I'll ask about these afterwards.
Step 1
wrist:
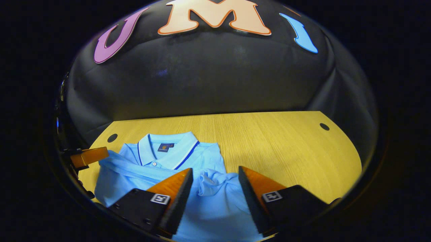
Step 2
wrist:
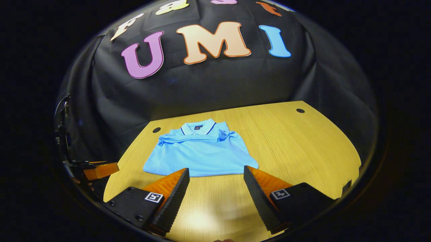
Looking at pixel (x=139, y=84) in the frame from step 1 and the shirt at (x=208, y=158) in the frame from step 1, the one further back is pixel (x=139, y=84) in the frame from step 1.
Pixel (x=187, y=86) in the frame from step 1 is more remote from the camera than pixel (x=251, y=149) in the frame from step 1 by seventy-two millimetres.
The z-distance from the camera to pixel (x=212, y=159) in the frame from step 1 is two hundred fourteen millimetres.
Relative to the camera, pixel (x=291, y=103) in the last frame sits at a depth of five hundred fifty-two millimetres.
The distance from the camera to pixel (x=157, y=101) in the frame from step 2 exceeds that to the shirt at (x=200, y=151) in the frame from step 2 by two hundred nine millimetres.
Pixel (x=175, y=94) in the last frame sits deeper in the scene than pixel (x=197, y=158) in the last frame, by two hundred twenty-three millimetres.
